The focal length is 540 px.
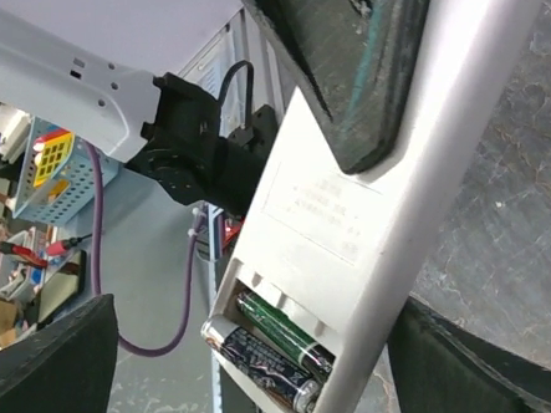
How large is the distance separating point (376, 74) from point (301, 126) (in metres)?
0.029

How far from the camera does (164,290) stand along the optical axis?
61.0 centimetres

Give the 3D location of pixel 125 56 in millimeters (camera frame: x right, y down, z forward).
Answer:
(-214, -211, 768)

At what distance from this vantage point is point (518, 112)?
370 mm

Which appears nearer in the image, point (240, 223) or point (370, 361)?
point (370, 361)

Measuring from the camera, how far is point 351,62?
0.428 feet

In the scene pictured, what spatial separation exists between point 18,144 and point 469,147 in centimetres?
145.7

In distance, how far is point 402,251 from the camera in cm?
12.3

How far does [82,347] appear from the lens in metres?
0.109

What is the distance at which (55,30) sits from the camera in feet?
2.370

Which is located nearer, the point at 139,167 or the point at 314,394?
the point at 314,394

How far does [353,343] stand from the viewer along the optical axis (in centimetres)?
12.7

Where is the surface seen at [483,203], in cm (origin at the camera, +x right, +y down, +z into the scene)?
(13.8, -0.2, 36.2)

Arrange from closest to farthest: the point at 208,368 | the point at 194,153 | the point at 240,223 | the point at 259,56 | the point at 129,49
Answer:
1. the point at 194,153
2. the point at 208,368
3. the point at 240,223
4. the point at 259,56
5. the point at 129,49

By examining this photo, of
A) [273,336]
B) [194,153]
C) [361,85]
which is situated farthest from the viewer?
[194,153]

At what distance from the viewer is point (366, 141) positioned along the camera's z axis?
124 millimetres

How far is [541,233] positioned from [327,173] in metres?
0.238

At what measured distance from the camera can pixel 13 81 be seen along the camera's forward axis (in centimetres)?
37.7

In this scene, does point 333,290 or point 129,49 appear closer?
point 333,290

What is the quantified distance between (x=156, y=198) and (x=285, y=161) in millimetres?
585

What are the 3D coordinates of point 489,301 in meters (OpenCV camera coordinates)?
(0.132, 0.059, 0.332)

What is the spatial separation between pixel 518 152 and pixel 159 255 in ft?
1.406

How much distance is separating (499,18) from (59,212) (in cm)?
85.5
